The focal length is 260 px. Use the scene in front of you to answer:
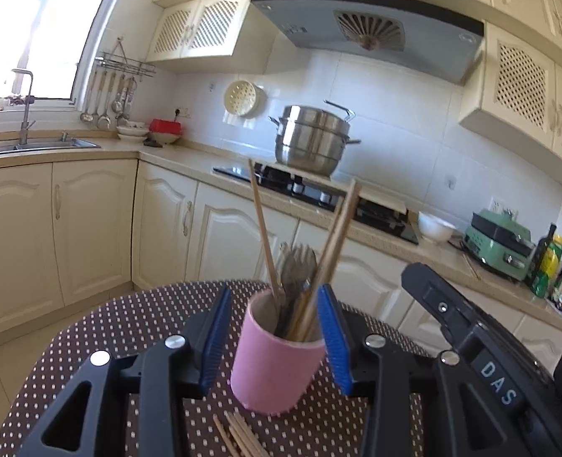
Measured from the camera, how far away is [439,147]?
1.000 metres

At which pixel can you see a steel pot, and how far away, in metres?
(313, 140), 0.909 metres

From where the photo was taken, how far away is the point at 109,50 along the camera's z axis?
0.998m

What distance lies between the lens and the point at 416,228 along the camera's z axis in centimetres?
91.3

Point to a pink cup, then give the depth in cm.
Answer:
(276, 367), 18.7 cm

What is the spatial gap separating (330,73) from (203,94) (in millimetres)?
853

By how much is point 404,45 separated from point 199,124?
51.63 inches

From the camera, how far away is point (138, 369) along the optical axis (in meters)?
0.063

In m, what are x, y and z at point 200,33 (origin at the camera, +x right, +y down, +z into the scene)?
(-0.432, -1.069, 1.062)

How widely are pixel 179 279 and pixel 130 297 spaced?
30.58 inches

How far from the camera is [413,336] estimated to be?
664mm

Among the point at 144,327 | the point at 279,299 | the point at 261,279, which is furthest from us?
the point at 261,279

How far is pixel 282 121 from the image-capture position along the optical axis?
3.075 feet

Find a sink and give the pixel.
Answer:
[16, 149]

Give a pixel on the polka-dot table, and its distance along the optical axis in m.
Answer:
[120, 337], 0.241 m

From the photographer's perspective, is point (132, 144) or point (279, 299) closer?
point (279, 299)

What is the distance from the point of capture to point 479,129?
83.2 centimetres

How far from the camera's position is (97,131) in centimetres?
116.9

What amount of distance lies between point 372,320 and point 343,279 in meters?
0.299

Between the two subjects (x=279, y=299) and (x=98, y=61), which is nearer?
(x=279, y=299)

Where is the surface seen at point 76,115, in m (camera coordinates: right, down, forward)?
(-1.172, -0.650, 1.023)
